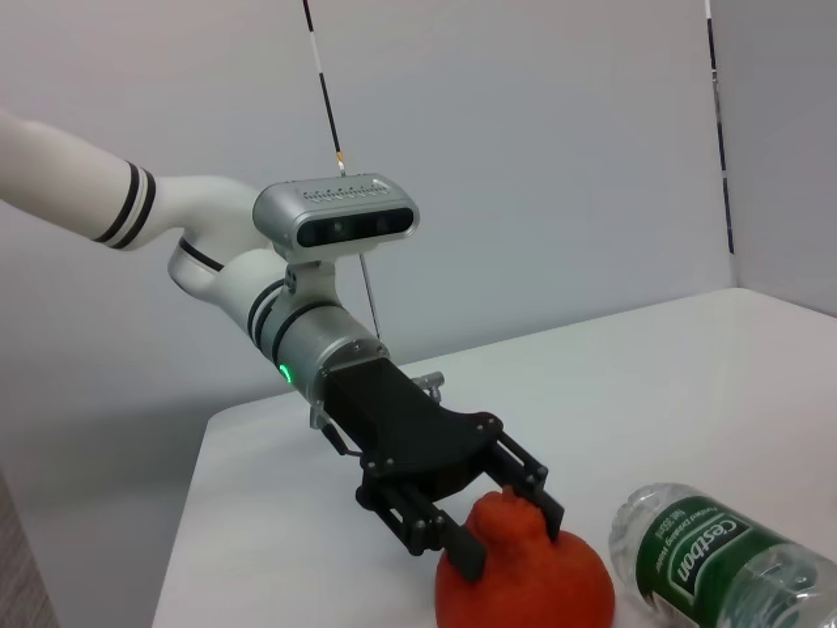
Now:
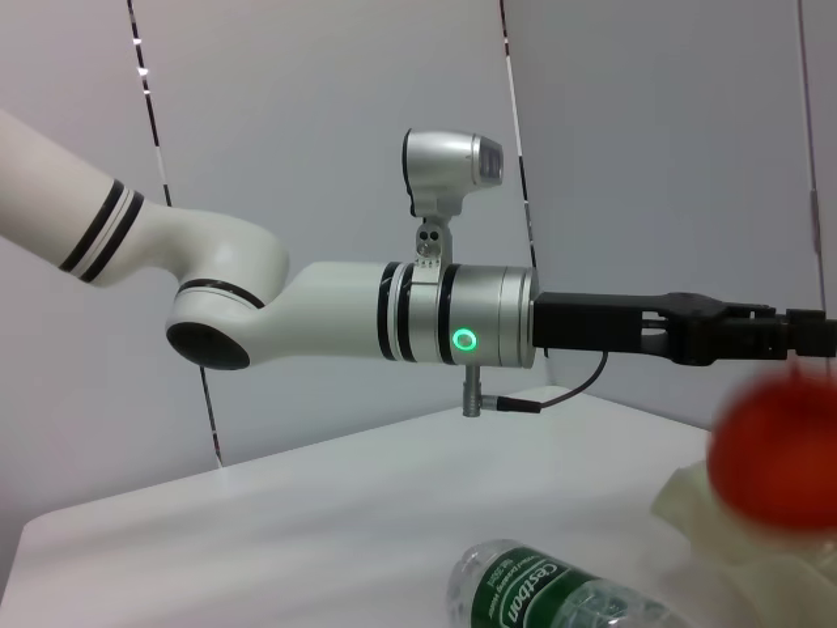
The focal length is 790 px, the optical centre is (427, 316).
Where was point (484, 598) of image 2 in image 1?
[651, 550]
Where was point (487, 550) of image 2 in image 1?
[656, 495]
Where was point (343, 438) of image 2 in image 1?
[505, 342]
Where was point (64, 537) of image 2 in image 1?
[244, 432]
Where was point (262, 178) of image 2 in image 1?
[419, 70]
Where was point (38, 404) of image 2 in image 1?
[216, 306]
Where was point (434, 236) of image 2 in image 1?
moved
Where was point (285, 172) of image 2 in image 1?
[443, 61]
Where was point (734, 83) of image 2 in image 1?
out of view
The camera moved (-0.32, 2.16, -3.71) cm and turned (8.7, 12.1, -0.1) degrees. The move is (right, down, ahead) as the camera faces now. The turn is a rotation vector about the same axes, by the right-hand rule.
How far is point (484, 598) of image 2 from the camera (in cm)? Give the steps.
Same point in image 1: (651, 550)
Lens distortion: small
Corrected for the turn = (651, 550) rotated by (-8.7, -12.1, 0.1) degrees = (485, 677)
Parallax in y = 677 - 598 = 79 px
Pixels from centre = 677 - 316 = 361 px
Depth = (focal length * move down - pixels from centre * move ahead) / parallax = (790 * 2.16 - 361 * (-3.71)) / 79 = (1706.4 - (-1339.31)) / 79 = 3045.71 / 79 = 38.6 cm
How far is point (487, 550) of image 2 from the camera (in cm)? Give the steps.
Same point in image 1: (656, 495)
Lens distortion: small
Corrected for the turn = (656, 495) rotated by (-8.7, -12.1, 0.1) degrees = (489, 618)
Parallax in y = 618 - 550 = 68 px
Pixels from centre = 618 - 316 = 302 px
Depth = (focal length * move down - pixels from centre * move ahead) / parallax = (790 * 2.16 - 302 * (-3.71)) / 68 = (1706.4 - (-1120.42)) / 68 = 2826.82 / 68 = 41.6 cm
